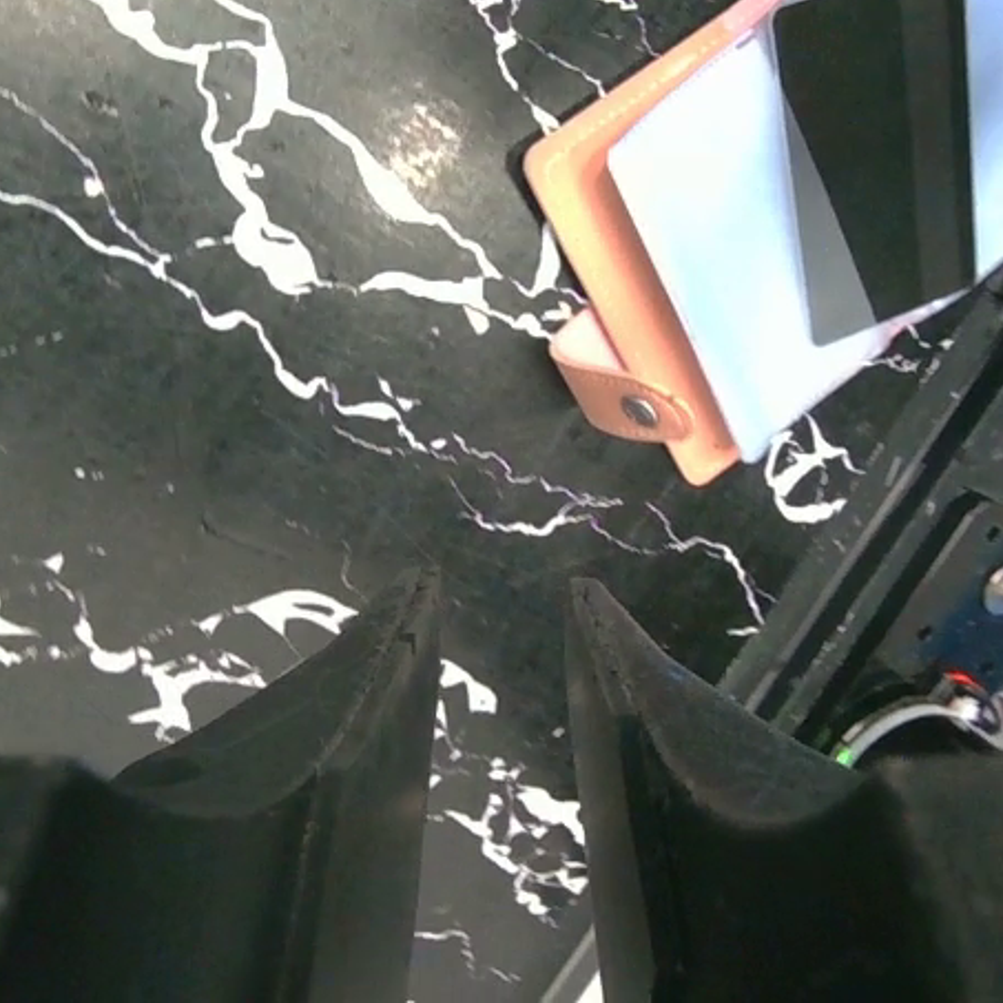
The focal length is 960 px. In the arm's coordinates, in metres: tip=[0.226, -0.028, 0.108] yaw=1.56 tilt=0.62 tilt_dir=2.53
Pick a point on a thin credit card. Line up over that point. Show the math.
Thin credit card: pixel (864, 40)
Spot straight below the gripper: (355, 421)
Error right in the picture ≈ 0.125 m
Error up in the picture ≈ 0.086 m
Picture right, in the arm's axes = (cos(yaw), sin(yaw)) = (cos(1.56), sin(1.56)) = (0.011, 1.000)
Picture up, in the arm's axes = (-sin(yaw), cos(yaw)) = (-1.000, 0.011)
Move = error right × picture right + error up × picture up = 0.125 × (0.011, 1.000) + 0.086 × (-1.000, 0.011) = (-0.085, 0.126) m
New position = tip + move = (0.226, -0.028) + (-0.085, 0.126) = (0.141, 0.098) m
Distance to move = √((-0.085)² + 0.126²) = 0.152 m
Lined up to begin with (within 0.02 m)? 0.152 ≥ 0.02, so no
